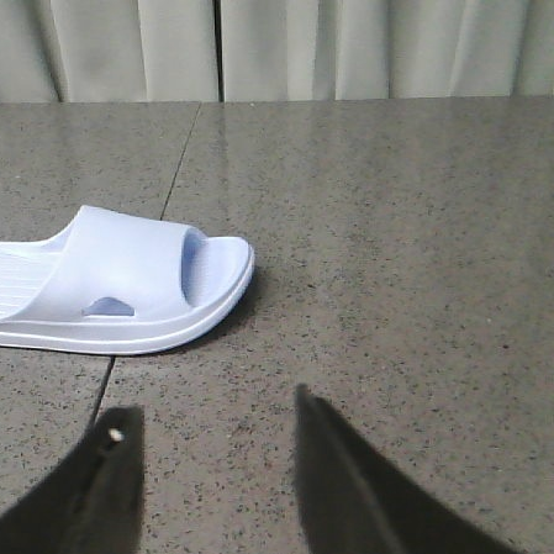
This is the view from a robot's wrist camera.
Ignoring sideways offset, the slipper seen at (119, 284) is ahead of the fingertips along the approach axis by 9.9 inches.
Relative to the end effector, the slipper seen at (119, 284) falls on the left.
